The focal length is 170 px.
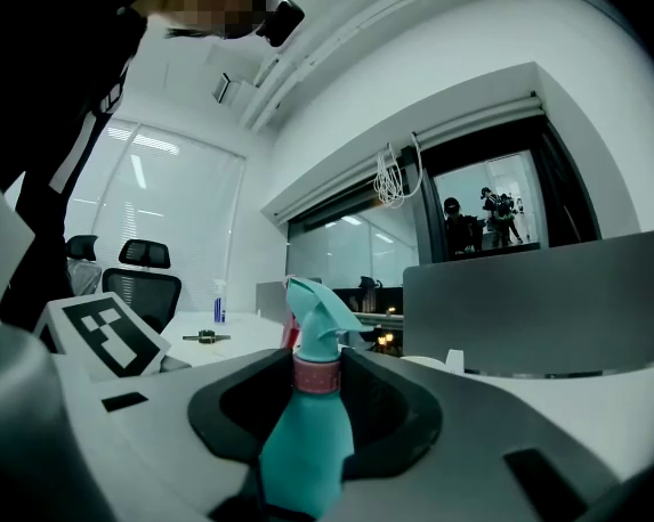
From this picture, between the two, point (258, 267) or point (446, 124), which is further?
point (258, 267)

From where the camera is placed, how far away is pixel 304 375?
93 millimetres

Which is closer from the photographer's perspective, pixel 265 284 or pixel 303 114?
pixel 265 284

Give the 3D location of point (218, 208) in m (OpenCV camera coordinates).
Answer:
(-0.988, -0.495, 1.385)

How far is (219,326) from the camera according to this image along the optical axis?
0.735 m

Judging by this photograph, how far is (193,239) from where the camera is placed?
4.019ft

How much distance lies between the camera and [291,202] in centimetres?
146.3

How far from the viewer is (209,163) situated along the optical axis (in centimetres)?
133.0

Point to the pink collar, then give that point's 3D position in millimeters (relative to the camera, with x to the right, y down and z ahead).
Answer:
[317,375], at (-5, 69, 93)

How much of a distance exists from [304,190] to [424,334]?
125.6cm

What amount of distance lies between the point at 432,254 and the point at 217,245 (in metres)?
1.572

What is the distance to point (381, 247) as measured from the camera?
117.3 cm

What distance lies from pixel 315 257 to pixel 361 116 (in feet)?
3.851

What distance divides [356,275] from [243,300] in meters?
1.021

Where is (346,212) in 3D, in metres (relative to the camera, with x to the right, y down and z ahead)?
(0.166, -0.412, 1.440)

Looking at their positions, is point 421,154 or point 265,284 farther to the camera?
point 265,284

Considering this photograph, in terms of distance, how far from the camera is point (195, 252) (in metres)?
1.232

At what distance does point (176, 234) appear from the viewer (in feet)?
3.715
